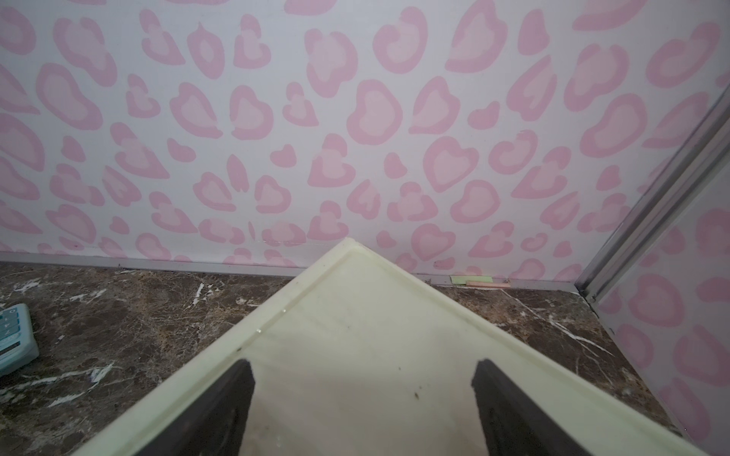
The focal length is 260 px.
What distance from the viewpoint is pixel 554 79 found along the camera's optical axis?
293mm

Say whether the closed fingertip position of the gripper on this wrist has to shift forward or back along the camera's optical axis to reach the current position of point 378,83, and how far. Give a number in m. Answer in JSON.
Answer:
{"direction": "forward", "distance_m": 0.208}

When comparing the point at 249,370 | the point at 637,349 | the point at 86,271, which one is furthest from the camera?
the point at 86,271

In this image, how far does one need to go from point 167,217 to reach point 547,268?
0.66 meters

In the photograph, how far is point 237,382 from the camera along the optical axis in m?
0.08

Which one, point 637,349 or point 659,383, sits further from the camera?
point 637,349

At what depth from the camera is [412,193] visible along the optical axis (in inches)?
15.08

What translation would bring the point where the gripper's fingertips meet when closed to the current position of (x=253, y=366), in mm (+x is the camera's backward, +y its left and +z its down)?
(-40, 58, 17)

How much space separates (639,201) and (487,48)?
31.7cm

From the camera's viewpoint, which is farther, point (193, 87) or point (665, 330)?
point (665, 330)

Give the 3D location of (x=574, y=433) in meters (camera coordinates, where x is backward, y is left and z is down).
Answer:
(-0.121, -0.101, 0.090)

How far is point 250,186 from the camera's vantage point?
0.39 metres

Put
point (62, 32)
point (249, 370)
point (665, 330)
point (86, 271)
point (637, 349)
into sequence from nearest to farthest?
point (249, 370), point (62, 32), point (665, 330), point (637, 349), point (86, 271)

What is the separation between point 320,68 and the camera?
11.74 inches

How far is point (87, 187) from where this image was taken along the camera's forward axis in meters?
0.40

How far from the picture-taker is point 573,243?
1.385ft

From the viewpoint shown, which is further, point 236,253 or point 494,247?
point 236,253

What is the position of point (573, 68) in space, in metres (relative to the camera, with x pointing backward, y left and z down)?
(-0.286, -0.238, -0.169)

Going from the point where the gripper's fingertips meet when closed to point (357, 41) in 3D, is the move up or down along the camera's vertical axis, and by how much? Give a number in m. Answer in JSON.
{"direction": "up", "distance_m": 0.245}

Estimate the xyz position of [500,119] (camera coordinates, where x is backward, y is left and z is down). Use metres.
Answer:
(-0.320, -0.174, -0.129)

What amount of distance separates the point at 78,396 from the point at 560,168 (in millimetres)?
656

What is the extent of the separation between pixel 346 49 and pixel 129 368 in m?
0.44

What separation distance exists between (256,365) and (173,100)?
1.131ft

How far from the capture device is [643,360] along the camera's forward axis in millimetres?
386

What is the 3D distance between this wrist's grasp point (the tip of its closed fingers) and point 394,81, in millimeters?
301

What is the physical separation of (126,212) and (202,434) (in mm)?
501

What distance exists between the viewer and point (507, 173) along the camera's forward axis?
35.9 cm
